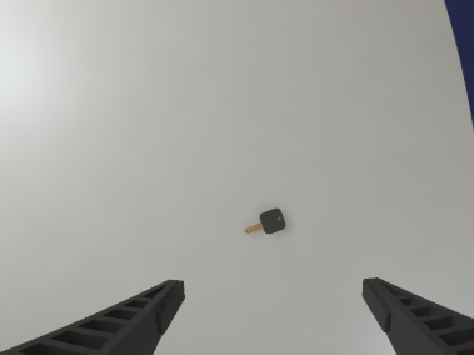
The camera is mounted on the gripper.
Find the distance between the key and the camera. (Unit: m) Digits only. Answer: 0.337
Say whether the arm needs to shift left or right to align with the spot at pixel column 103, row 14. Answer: left
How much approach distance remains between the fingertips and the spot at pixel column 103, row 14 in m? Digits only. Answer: 0.204
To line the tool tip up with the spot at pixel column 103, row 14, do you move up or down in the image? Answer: up
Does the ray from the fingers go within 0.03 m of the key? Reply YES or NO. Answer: YES
